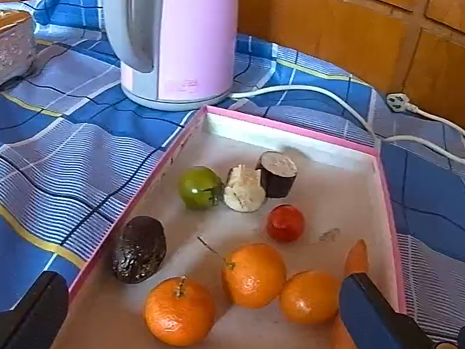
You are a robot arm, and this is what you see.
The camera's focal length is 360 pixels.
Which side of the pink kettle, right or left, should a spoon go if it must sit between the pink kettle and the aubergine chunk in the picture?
right
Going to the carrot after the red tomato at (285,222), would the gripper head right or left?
right
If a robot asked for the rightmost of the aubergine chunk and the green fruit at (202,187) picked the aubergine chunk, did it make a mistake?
no
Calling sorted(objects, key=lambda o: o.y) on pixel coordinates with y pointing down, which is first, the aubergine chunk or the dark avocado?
the aubergine chunk
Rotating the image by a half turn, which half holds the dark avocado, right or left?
right
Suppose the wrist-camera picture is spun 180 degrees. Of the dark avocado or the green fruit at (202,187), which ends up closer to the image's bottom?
the green fruit
